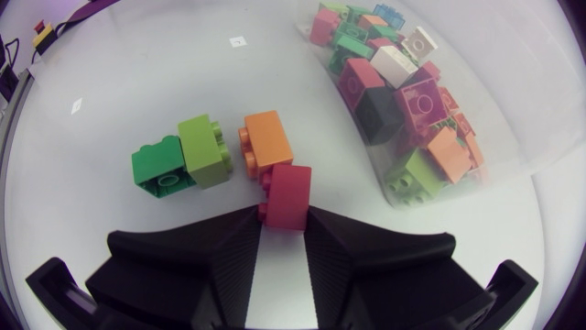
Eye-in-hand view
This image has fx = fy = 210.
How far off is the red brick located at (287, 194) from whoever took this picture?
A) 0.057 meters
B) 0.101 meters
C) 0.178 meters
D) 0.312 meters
B)
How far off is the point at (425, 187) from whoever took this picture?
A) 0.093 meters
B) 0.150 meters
A)
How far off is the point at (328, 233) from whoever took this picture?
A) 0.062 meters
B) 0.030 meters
A)
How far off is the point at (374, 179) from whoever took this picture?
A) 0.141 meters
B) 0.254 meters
A)
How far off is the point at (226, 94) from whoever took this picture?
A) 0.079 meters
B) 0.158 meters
B)
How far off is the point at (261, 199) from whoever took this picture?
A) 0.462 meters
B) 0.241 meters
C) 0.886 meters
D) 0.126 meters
D)
